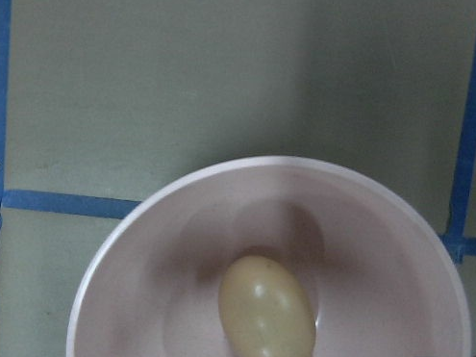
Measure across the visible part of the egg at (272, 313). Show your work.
Physical span ≈ 4.1 cm
Edges: (224, 331), (308, 301)
Span in the image = sqrt((308 - 224)^2 + (331 - 301)^2) = 89 px
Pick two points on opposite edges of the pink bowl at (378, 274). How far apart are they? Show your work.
Physical span ≈ 14.3 cm
Edges: (75, 299), (464, 299)
Span in the image = 464 - 75 = 389 px
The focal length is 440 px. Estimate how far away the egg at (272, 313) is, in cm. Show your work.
Depth = focal length * physical span / span in the image = 440 * 4.1 / 89 = 20.3 cm
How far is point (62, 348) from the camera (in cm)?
23.4
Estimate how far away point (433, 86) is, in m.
0.22
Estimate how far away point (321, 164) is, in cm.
16.1
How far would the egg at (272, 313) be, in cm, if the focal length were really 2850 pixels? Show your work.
Depth = focal length * physical span / span in the image = 2850 * 4.1 / 89 = 131.3 cm
